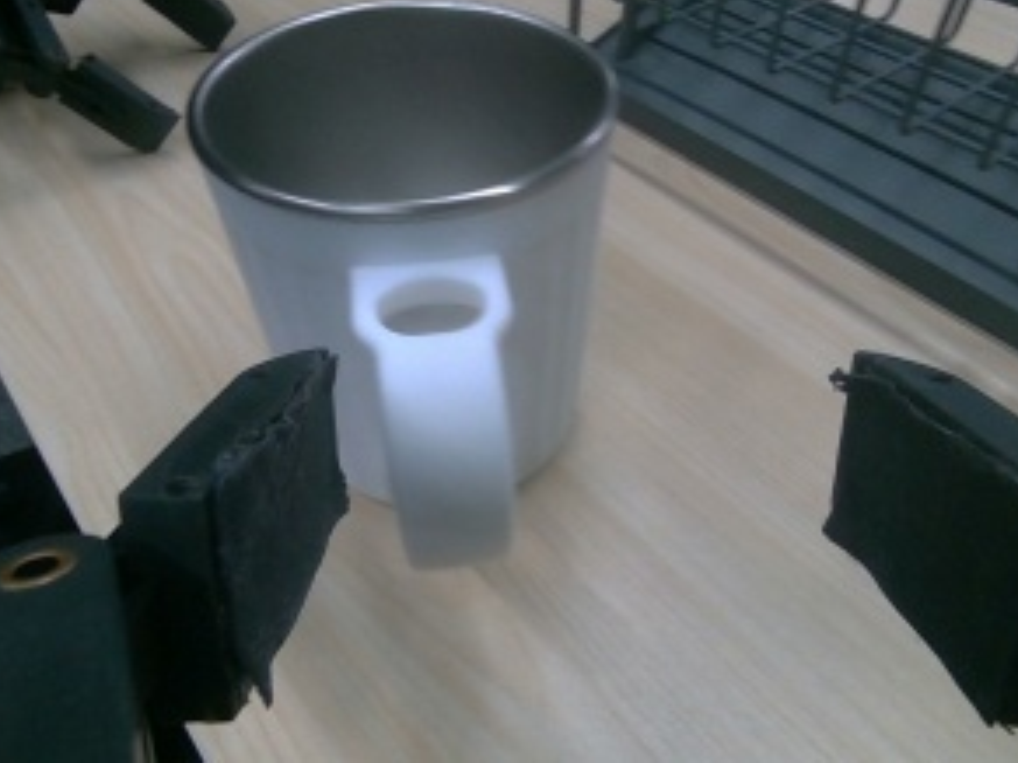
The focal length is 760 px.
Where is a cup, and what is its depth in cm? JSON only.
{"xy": [400, 124], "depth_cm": 19.2}
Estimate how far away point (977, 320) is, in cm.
25.0
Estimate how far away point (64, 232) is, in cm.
28.3
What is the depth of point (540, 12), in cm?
42.1
